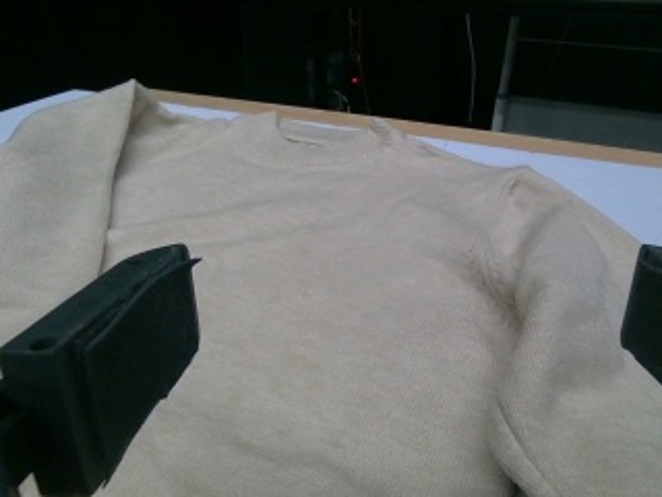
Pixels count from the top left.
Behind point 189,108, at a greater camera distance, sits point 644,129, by 853 mm.
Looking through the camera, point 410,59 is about 1713 mm away.
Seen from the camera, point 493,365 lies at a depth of 188 mm.
